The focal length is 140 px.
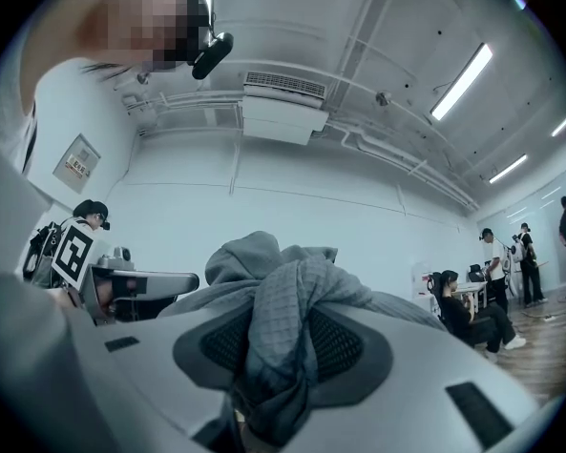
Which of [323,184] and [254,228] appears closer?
[254,228]

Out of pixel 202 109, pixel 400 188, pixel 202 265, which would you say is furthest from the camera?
pixel 400 188

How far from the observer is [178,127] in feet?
5.510

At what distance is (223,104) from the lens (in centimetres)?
145.5

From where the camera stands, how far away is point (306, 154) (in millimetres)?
2015

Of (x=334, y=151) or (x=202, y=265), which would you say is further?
(x=334, y=151)

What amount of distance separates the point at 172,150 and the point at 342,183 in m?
2.522

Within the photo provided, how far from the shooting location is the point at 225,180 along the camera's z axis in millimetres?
1614

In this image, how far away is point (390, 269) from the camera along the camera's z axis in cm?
162.4

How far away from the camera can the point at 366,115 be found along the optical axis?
5.614ft

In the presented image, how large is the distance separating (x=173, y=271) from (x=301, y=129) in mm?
2163

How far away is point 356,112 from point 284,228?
2277 mm

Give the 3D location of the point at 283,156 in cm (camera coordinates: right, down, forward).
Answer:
(0.1, -98.3, 191.2)

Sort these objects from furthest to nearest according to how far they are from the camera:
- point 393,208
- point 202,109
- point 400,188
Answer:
1. point 400,188
2. point 393,208
3. point 202,109

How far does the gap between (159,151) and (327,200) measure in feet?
8.331

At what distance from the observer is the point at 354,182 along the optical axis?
199.0 centimetres

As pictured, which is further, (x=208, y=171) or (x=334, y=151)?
(x=334, y=151)

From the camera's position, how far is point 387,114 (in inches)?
70.95

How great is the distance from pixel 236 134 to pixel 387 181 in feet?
8.590

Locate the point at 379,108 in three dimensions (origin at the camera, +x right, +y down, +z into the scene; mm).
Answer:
(1618, -1976, 1731)

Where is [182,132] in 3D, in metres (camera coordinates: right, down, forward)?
(-1.586, -1.498, 1.759)

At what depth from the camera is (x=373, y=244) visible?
5.550 feet

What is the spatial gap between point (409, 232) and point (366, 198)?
988mm
